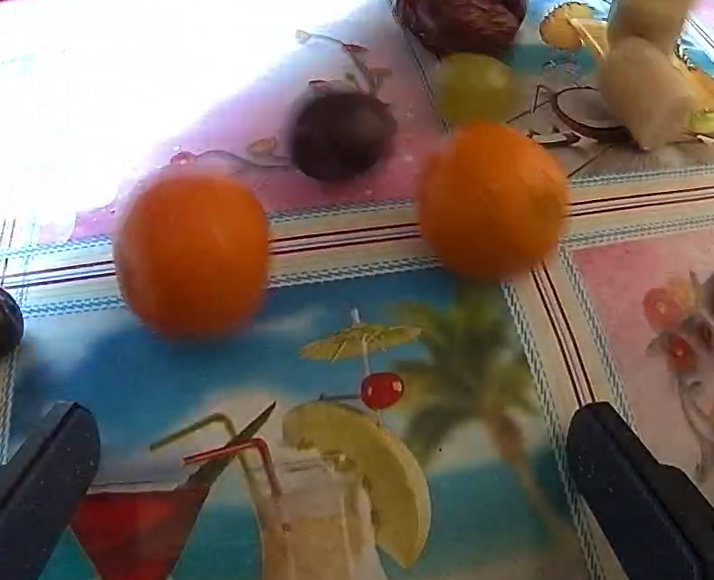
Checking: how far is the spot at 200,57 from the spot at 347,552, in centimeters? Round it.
16 centimetres
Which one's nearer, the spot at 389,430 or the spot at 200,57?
The spot at 389,430
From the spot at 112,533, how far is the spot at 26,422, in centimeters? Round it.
3 centimetres
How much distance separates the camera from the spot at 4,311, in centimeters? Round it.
11 centimetres
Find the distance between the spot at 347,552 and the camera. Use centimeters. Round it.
10 centimetres
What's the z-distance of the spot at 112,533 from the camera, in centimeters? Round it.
10 centimetres
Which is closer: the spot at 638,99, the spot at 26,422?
The spot at 26,422
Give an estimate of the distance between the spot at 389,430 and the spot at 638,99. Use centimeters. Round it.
12 centimetres
